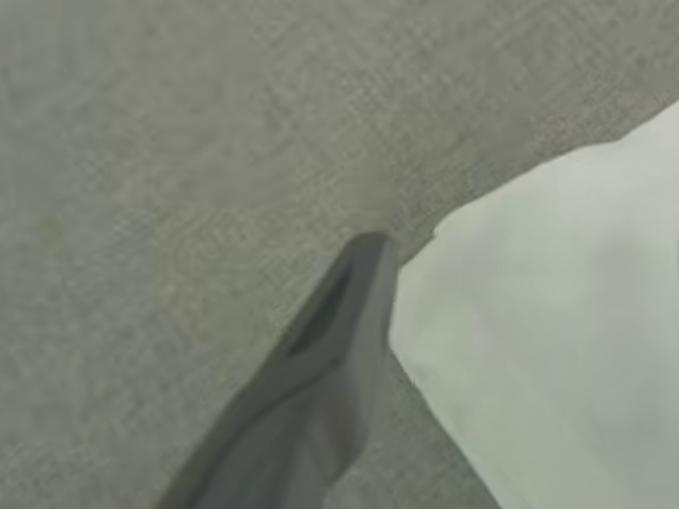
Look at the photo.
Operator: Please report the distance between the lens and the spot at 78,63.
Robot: ~8.4 in
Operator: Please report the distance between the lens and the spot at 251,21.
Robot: ~7.8 in
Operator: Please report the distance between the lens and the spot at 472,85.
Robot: ~6.8 in
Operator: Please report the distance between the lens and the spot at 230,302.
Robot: ~7.1 in
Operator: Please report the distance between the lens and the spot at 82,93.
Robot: ~8.3 in
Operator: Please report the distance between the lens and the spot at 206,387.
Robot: ~7.0 in
